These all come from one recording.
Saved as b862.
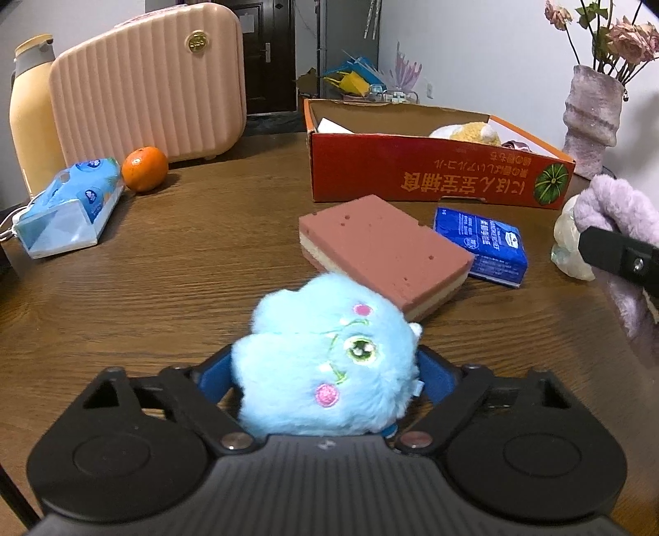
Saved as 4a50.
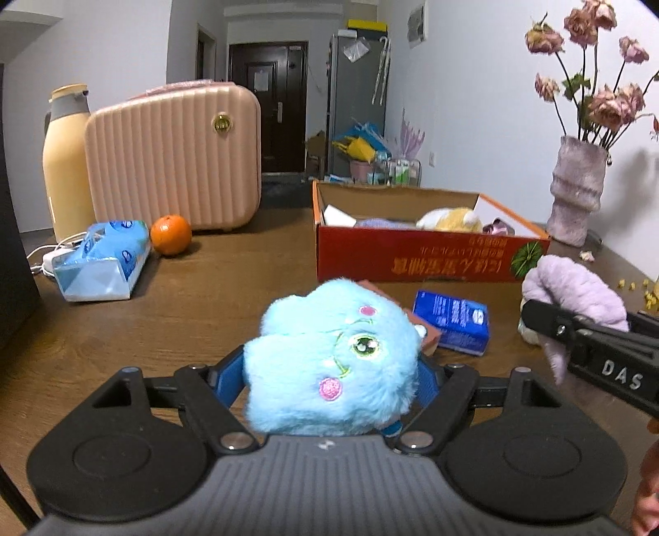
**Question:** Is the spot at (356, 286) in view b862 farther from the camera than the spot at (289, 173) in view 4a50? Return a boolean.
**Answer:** False

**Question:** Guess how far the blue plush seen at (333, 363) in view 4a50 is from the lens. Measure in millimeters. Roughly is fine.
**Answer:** 115 millimeters.

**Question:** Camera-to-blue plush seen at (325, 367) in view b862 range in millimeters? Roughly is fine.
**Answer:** 117 millimeters.

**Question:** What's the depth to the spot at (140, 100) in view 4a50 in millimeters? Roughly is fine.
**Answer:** 351 millimeters.

